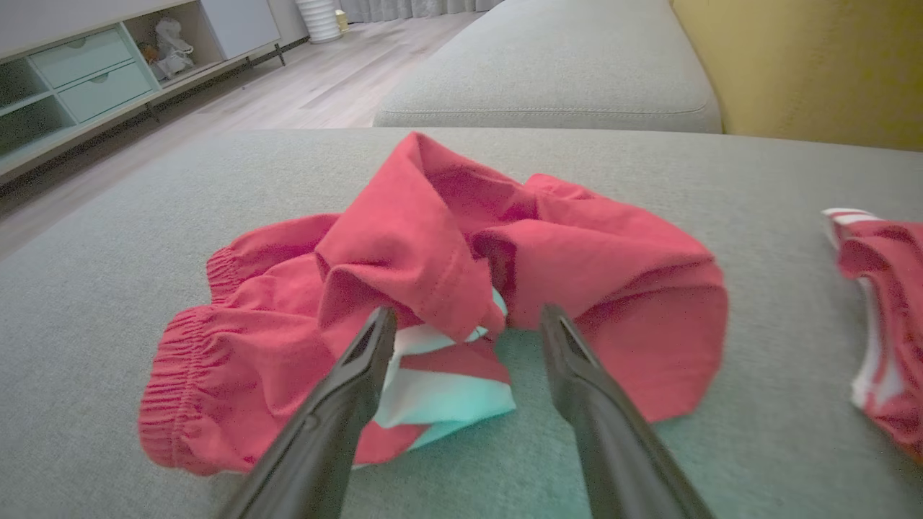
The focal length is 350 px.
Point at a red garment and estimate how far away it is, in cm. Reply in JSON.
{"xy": [447, 231], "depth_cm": 11.7}
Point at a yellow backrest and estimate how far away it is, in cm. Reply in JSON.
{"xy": [812, 62], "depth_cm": 36.4}
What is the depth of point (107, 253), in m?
0.308
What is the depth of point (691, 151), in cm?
30.1
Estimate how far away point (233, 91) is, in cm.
222.1
